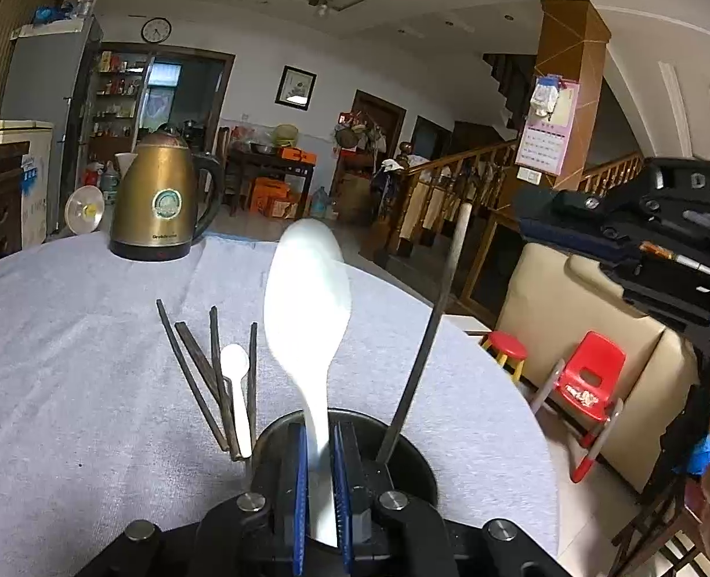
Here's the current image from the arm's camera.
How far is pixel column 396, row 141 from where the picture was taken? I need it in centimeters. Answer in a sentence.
The distance from the camera to pixel column 396, row 141 is 521.9cm.
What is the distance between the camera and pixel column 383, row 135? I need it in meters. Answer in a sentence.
The z-distance from the camera to pixel column 383, row 135 is 5.078m.
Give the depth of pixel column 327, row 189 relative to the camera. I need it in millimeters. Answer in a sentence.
Looking through the camera, pixel column 327, row 189 is about 4968mm away.
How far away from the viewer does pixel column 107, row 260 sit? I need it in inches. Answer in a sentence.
Looking through the camera, pixel column 107, row 260 is about 18.8in away.
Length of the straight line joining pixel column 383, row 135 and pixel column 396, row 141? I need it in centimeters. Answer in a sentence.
The distance from pixel column 383, row 135 to pixel column 396, row 141 is 25.7cm.
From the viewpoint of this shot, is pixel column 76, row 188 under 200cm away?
No.
